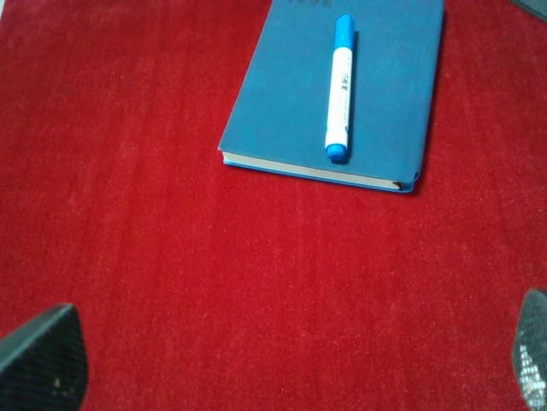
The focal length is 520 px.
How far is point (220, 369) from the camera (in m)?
0.340
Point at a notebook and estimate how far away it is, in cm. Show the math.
Position in the image: (276, 128)
Opposite edges: (247, 70), (431, 97)
Apparent span = √((431 − 247)² + (97 − 70)²) = 186 px
True span ≈ 15.4 cm
Distance = focal length × true span ÷ apparent span = 520 × 15.4 ÷ 186 = 43.1 cm
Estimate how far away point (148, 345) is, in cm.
35.3
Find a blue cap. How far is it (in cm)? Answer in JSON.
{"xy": [344, 34], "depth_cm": 44.0}
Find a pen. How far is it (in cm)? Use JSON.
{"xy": [343, 56], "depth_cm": 43.0}
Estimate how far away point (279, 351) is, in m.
0.342
